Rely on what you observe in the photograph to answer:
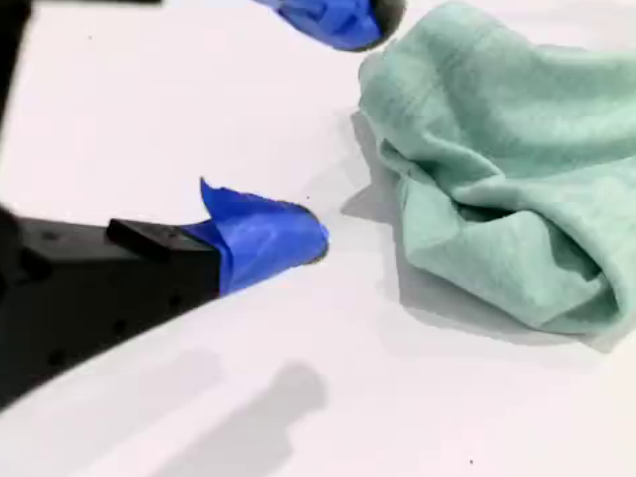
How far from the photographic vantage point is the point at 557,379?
5.46 inches

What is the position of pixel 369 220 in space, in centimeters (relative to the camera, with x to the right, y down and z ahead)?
(1.9, -0.7, 20.8)

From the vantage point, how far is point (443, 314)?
16.2 centimetres

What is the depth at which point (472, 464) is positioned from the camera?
4.88 inches

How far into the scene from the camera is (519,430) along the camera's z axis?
129mm

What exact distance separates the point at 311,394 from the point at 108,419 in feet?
0.161

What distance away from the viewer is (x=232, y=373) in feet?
0.512

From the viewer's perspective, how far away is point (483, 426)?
5.15 inches

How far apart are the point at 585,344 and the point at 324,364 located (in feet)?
0.225

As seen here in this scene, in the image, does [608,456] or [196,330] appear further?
[196,330]

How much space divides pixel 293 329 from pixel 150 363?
0.038 m

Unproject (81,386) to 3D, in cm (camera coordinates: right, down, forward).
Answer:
(-6.0, 4.2, 16.1)

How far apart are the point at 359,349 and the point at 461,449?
0.040 m

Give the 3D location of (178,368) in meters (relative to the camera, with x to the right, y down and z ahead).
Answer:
(-0.036, 0.038, 0.161)

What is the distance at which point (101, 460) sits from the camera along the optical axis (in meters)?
0.140

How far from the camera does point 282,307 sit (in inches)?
6.90

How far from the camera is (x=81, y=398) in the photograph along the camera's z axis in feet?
0.516

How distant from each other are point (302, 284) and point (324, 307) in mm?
14

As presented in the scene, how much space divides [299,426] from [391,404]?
22 mm
